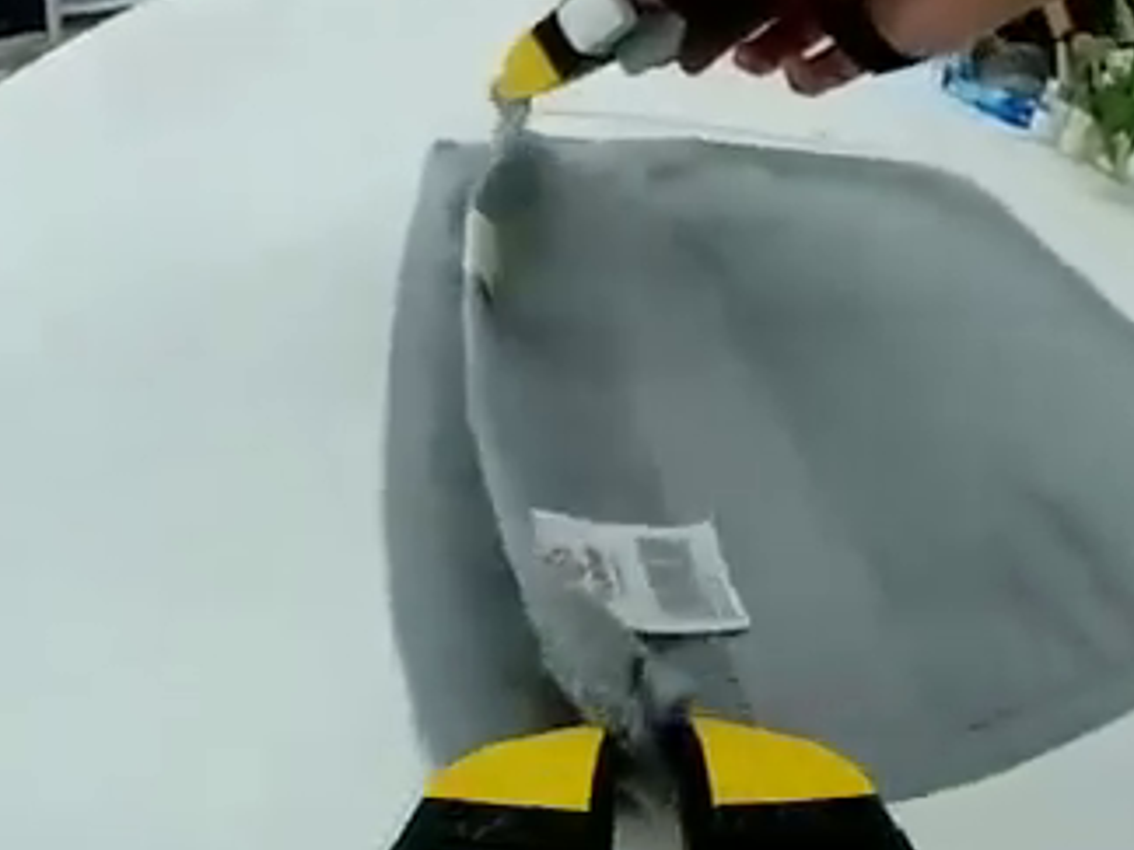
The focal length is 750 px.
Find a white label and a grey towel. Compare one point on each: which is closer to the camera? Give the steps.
White label: pixel (659, 578), depth ≈ 16.4 cm
Grey towel: pixel (995, 526), depth ≈ 21.0 cm
Depths: 16.4 < 21.0
Answer: white label
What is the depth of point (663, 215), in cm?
33.3
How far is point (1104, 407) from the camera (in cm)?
28.9
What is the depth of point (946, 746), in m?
0.15
